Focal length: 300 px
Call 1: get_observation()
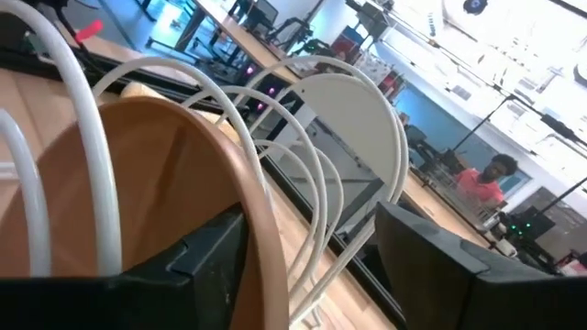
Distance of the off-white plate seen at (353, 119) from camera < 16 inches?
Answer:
yes
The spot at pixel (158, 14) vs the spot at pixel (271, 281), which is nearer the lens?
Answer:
It looks like the spot at pixel (271, 281) is nearer.
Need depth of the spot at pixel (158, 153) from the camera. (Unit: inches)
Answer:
Close to 5.6 inches.
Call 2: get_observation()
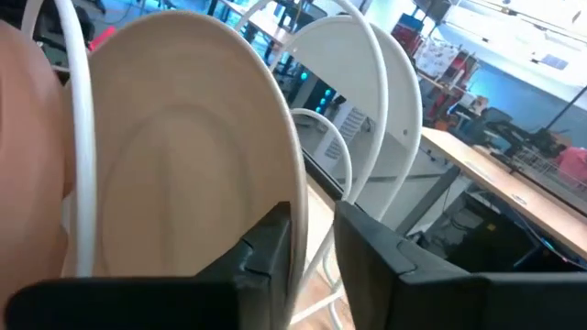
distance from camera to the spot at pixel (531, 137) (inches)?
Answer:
The camera is 88.5 inches from the spot at pixel (531, 137).
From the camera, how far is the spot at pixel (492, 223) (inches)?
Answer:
About 72.7 inches.
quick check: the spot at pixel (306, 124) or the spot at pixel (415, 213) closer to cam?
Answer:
Looks like the spot at pixel (415, 213).
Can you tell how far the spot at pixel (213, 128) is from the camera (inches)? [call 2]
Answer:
Roughly 6.3 inches from the viewpoint.
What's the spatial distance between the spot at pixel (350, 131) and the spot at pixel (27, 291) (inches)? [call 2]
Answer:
It comes to 73.3 inches.
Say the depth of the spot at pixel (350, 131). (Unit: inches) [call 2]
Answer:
That's 72.5 inches.
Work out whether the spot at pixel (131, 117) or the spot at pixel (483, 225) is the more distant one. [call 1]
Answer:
The spot at pixel (483, 225) is more distant.
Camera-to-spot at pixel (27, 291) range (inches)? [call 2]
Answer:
That's 1.3 inches.
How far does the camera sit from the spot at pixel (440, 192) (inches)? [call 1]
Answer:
Depth: 92.9 inches.
